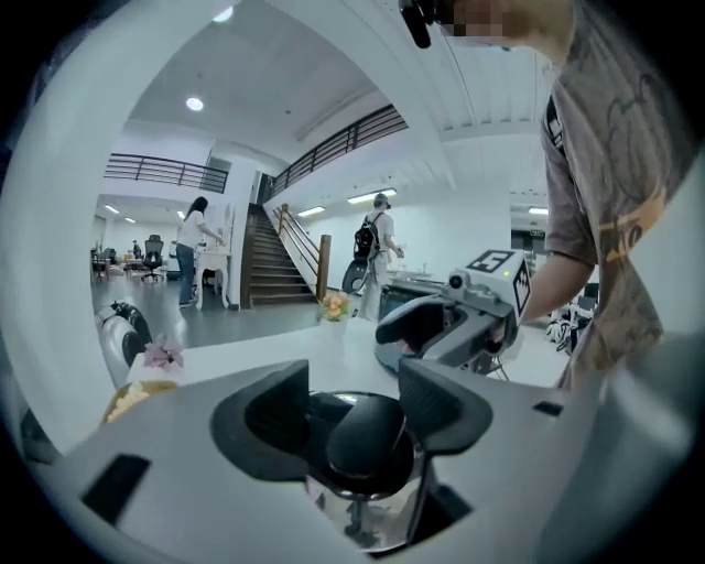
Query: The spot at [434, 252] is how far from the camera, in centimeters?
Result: 290
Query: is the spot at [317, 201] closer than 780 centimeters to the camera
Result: yes
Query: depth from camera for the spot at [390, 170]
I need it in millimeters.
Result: 2654
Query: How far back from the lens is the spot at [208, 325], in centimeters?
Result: 138
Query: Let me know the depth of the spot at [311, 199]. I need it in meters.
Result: 4.41
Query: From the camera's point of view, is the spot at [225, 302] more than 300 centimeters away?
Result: no
